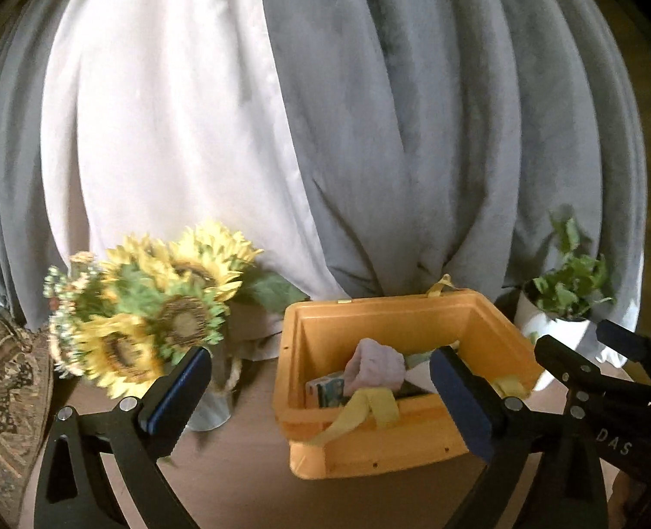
Give me the range from the camera to pixel column 193, row 444. Give it in inches. 10.8
Which is closer: pixel column 294, row 68, pixel column 397, row 430? pixel column 397, row 430
Pixel column 344, row 97 or pixel column 272, row 329, which one's closer? pixel column 344, row 97
What's the z-distance of pixel column 545, row 202 from the camera (inches)? 12.8
